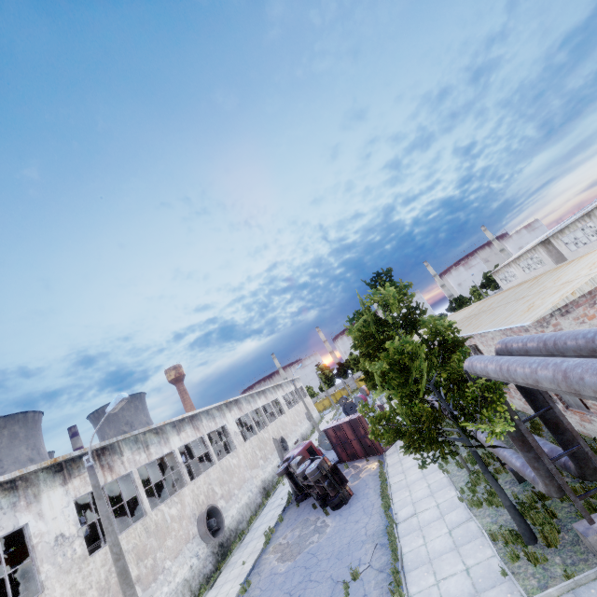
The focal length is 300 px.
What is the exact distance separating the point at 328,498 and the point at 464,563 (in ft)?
35.0

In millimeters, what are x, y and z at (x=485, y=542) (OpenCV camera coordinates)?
(6055, 7897, 9664)

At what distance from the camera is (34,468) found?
1330 centimetres

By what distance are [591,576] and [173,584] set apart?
19.0 meters

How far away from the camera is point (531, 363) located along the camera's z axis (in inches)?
211

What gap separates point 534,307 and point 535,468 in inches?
256

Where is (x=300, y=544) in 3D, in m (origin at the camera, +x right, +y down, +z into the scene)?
(0.13, 13.54, 16.44)

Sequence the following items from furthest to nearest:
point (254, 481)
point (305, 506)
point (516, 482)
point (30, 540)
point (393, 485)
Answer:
1. point (254, 481)
2. point (305, 506)
3. point (393, 485)
4. point (30, 540)
5. point (516, 482)

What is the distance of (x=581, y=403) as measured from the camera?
41.3ft

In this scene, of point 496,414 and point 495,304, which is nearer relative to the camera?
point 496,414

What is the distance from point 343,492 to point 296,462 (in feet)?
14.1

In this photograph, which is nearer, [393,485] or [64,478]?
[64,478]

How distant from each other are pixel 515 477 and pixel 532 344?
310 inches

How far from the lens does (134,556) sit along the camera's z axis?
15375 mm

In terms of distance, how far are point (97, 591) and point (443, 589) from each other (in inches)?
573

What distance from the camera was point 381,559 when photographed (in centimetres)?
1165

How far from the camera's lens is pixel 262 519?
942 inches

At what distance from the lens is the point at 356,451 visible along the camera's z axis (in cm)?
2447

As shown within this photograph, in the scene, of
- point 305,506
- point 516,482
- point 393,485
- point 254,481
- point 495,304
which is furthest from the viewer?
point 254,481

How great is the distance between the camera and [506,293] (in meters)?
21.0

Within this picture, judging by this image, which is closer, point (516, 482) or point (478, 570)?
point (478, 570)

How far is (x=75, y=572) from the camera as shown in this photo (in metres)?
12.9

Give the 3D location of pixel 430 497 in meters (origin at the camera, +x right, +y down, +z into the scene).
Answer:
(6.08, 9.17, 13.74)
